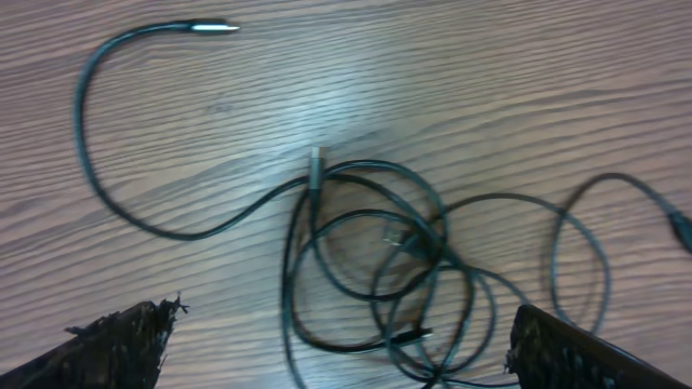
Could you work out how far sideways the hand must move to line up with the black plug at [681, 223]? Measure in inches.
Right: 10 inches.
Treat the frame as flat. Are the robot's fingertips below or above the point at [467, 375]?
Above.
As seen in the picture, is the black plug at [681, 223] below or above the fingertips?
Above.
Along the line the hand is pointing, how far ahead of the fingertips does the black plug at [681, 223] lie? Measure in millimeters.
About 170 millimeters.
